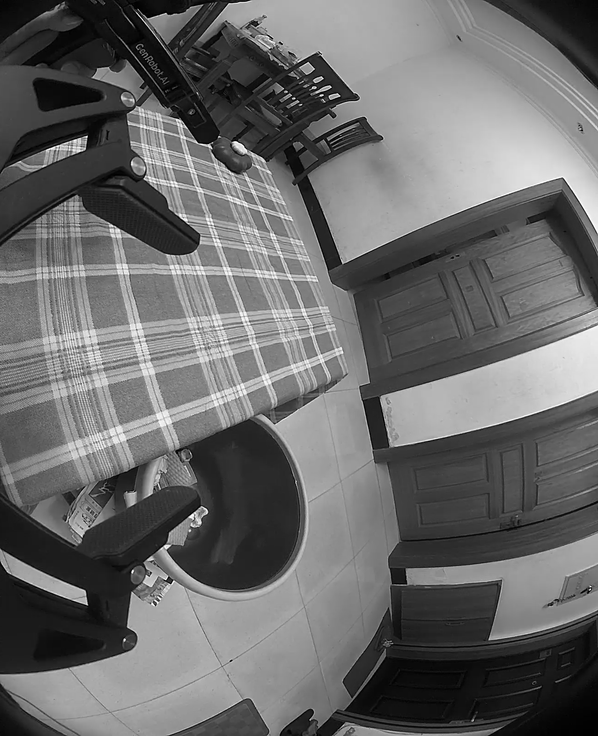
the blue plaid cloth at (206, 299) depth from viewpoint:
0.3 m
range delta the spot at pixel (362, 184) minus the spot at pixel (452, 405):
0.3 m
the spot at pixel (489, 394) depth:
1.3 m
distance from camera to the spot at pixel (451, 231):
1.4 m
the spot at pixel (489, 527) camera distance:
1.4 m
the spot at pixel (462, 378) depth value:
1.4 m
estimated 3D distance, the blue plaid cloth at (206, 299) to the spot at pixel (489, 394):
1.7 m
